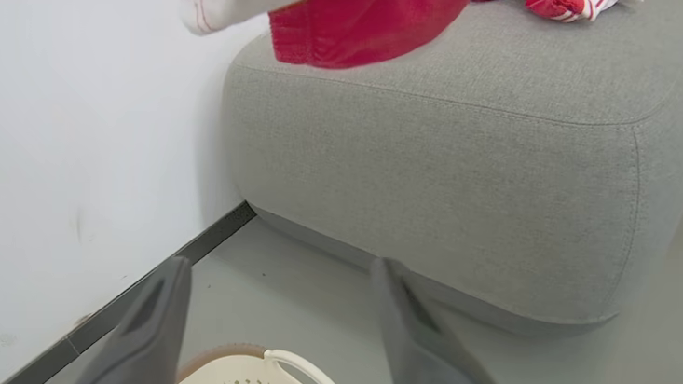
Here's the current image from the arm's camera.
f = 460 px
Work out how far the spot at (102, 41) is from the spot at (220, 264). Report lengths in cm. 39.2 cm
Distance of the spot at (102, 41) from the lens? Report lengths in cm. 53.4 cm
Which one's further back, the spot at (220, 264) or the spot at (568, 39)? the spot at (220, 264)
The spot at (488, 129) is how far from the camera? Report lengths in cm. 43.3 cm
